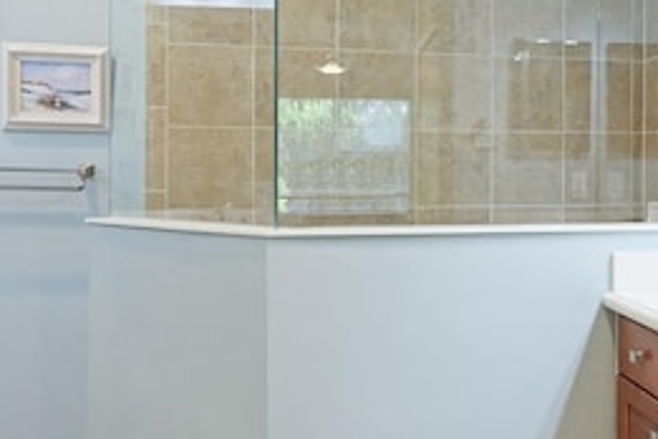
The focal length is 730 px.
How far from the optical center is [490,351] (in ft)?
5.80

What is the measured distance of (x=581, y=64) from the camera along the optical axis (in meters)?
2.66

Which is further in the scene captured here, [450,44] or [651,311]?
[450,44]

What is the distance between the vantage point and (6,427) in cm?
309

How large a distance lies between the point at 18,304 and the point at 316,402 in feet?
5.54

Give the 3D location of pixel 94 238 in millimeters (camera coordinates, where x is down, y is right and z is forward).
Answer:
(45, -626, 2245)

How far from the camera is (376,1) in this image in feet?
8.63

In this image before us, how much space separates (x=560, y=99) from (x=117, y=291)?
1.66 metres

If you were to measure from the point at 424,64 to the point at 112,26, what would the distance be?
1111mm

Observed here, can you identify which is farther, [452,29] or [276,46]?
[452,29]

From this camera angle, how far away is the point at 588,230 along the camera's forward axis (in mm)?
1748

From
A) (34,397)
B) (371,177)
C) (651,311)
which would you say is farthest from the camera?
(34,397)

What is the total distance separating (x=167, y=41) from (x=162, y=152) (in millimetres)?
413

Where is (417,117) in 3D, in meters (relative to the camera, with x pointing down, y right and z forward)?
(-0.38, 0.33, 2.65)

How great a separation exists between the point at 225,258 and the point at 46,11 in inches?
63.6

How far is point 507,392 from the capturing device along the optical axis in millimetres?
1779

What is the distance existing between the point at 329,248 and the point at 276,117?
615mm

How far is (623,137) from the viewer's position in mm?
2619

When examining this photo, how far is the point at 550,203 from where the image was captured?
2.50 metres

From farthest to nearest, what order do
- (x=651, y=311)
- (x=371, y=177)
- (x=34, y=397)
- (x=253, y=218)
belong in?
1. (x=34, y=397)
2. (x=371, y=177)
3. (x=253, y=218)
4. (x=651, y=311)

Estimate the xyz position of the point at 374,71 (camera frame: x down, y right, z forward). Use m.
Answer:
(-0.54, 0.18, 2.64)

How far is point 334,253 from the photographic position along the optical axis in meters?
1.76

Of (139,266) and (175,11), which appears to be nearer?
(139,266)
